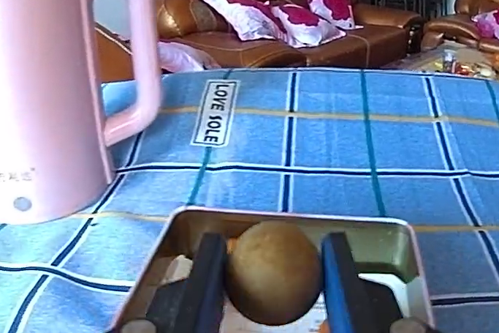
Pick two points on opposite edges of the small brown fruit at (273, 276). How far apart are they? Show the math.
Physical span ≈ 2.7 cm
Opposite edges: (273, 220), (273, 325)
Apparent span = 325 − 220 = 105 px
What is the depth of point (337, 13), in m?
3.08
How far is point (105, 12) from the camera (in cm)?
235.7
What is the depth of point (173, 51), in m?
1.52
